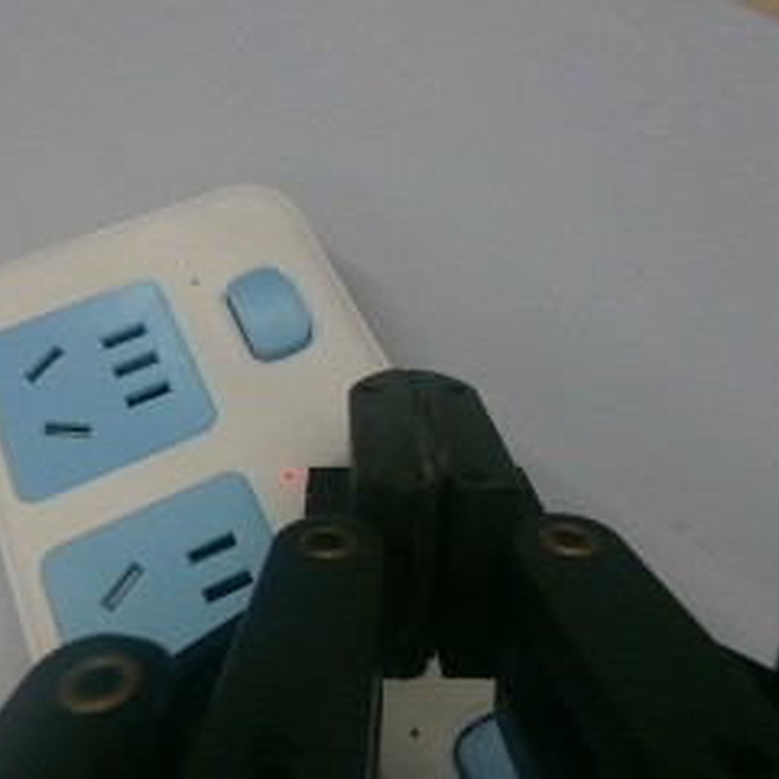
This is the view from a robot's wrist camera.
Determine which object is narrower in real life: the blue switch at x=271, y=313 or the blue socket at x=92, y=387. Return JSON.
=> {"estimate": "blue switch"}
Versus the blue socket at x=92, y=387, is the blue switch at x=271, y=313 further right or further left in the image? Return JSON.
=> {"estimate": "right"}
